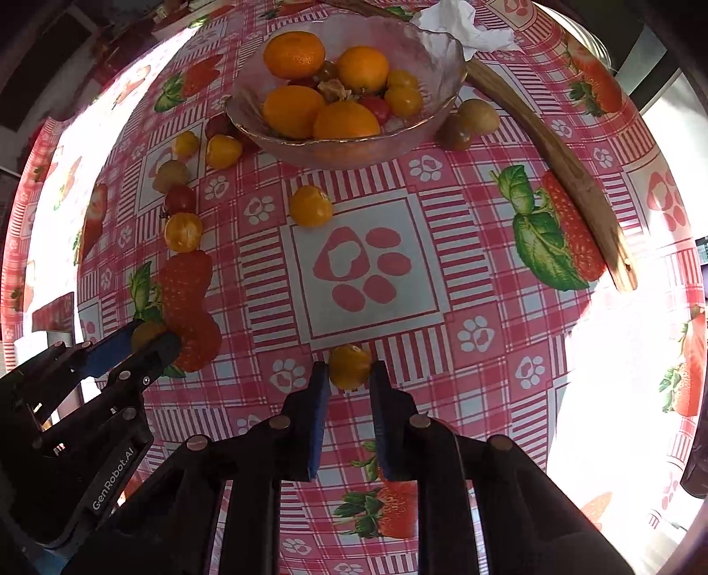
how far apart the point at (472, 200) and the point at (314, 299)
(Unit: cm) 10.0
how far apart the point at (380, 496) and the point at (368, 171)
(Unit: cm) 18.0
how far apart the point at (298, 215) and the point at (171, 377)
(Unit: cm) 12.8
At what distance from the camera does the point at (298, 215) appear (cm)? 12.7
How far from the camera would you say the point at (368, 171) is (cm)? 13.9
What's the distance to the point at (472, 200) from the camera position (cm)? 12.9
Which is the more faraway one, the point at (380, 496) or the point at (171, 377)? point at (171, 377)
